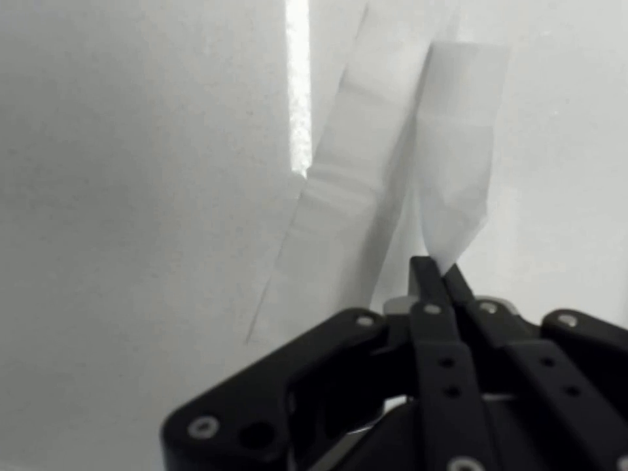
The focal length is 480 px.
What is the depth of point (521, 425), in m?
0.089
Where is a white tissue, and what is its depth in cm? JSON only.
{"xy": [457, 144], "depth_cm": 16.0}
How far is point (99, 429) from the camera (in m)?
0.165
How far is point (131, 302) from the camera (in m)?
0.155
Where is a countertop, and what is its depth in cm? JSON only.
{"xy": [118, 262], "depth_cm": 15.0}
